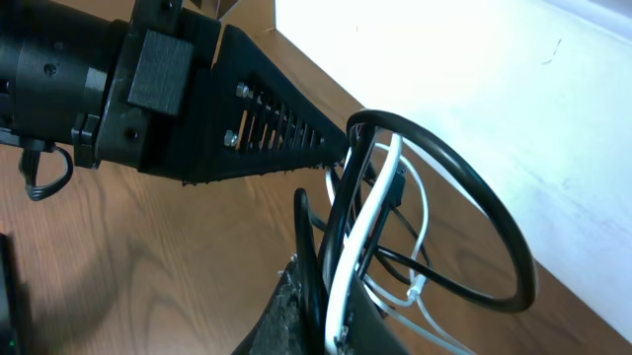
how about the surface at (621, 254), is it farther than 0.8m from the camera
Nope
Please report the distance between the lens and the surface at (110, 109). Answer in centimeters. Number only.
10.0
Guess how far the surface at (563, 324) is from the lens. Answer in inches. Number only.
19.7
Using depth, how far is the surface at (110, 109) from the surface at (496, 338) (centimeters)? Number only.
58.0
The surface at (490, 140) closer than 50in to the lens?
Yep
